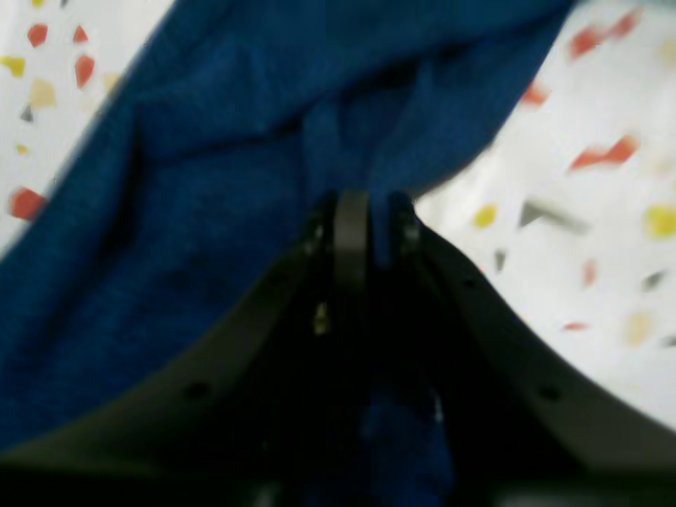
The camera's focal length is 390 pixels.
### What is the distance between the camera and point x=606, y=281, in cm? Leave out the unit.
12.3

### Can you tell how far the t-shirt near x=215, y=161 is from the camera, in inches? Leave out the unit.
5.2

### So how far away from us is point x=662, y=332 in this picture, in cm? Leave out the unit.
12.1

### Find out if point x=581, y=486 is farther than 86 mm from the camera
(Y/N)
N

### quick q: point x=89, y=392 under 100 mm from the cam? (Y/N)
N

